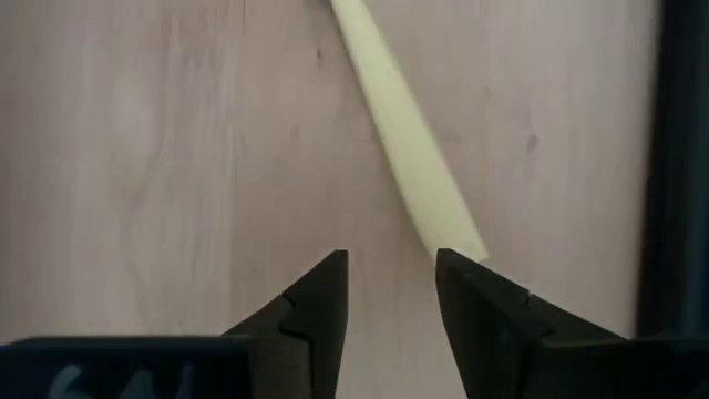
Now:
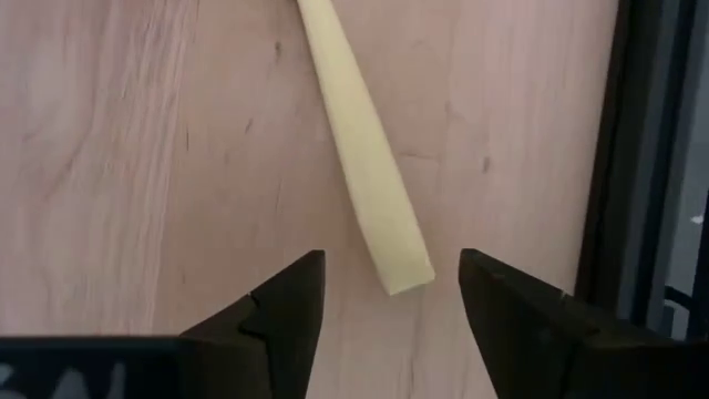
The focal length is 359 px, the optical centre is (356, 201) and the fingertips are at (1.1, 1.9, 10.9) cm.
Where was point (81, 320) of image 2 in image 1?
[169, 319]
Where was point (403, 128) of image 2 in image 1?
[445, 116]
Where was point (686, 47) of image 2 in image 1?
out of view
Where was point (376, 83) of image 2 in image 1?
[414, 77]
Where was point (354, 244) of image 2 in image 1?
[406, 237]
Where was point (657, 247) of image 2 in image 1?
out of view
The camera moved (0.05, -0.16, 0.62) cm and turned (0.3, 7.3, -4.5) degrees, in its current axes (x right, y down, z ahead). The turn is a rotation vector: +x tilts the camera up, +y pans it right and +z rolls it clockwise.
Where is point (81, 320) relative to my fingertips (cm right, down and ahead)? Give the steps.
In image 1: (169, 319)
Lens distortion: small
Without the rotation = (169, 319) rotated by (-0.3, -7.3, 4.5) degrees = (96, 313)
Shift in x = 96 − 81 = 15 px
Pixels from centre = 96 − 356 = -260 px
Depth = (focal length × move right − pixels from centre × move ahead) ÷ shift = (359 × 0.05 − (-260) × 0.62) ÷ 15 = (17.95 − (-161.2)) ÷ 15 = 179.15 ÷ 15 = 11.9 cm
Right of the camera = (x − centre x) × depth ÷ focal length = (81 − 356) × 11.9 ÷ 359 = -9.1 cm
Down from the camera = (y − centre y) × depth ÷ focal length = (320 − 201) × 11.9 ÷ 359 = 3.9 cm
Offset = (right, down, depth) − fingertips = (-9.1, 3.9, 11.9) − (1.1, 1.9, 10.9) = (-10.2, 2.0, 1.0) cm
Between the fingers? no
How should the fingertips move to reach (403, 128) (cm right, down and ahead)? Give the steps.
In image 1: (445, 116)
Lens distortion: small
Without the rotation = (445, 116) rotated by (-0.3, -7.3, 4.5) degrees = (404, 125)
Shift in y = 125 − 128 = -3 px, too small to triangulate
Depth ≈ 13.5 cm
Right of the camera = (x − centre x) × depth ÷ focal length = (403 − 356) × 13.5 ÷ 359 = 1.8 cm
Down from the camera = (y − centre y) × depth ÷ focal length = (128 − 201) × 13.5 ÷ 359 = -2.7 cm
Offset = (right, down, depth) − fingertips = (1.8, -2.7, 13.5) − (1.1, 1.9, 10.9) = (0.7, -4.6, 2.6) cm
Between the fingers? no
